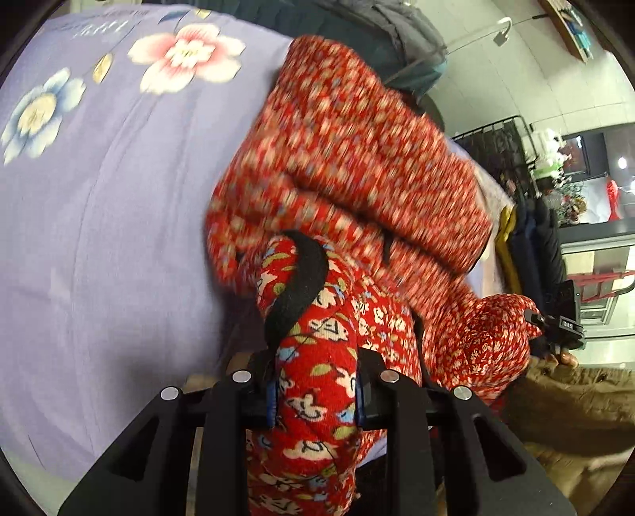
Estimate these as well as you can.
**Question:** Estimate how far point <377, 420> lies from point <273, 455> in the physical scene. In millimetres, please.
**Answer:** Around 38 mm

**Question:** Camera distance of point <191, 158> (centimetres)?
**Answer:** Around 17.7 cm

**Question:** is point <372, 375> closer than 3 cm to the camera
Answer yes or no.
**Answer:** No

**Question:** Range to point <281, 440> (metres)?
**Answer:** Around 0.065 m

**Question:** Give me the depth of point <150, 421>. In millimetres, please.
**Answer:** Around 50 mm

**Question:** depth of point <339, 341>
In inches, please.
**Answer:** Around 3.2 in

